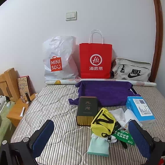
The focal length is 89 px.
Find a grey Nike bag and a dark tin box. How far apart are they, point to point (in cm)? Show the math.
Grey Nike bag: pixel (132, 69), depth ≈ 60.7 cm
Dark tin box: pixel (87, 110), depth ≈ 32.5 cm
Gap in the image plane ≈ 41.2 cm
Depth gap = 60.7 − 32.5 = 28.2 cm
Total distance = √(gap in the image plane² + depth gap²) = √(41.2² + 28.2²) = 49.9 cm
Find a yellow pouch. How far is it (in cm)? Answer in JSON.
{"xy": [103, 125], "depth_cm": 27.9}
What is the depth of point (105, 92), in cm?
52.9
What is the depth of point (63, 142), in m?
0.276
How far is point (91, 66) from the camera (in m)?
0.622
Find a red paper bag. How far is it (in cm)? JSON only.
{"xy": [95, 61], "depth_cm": 59.8}
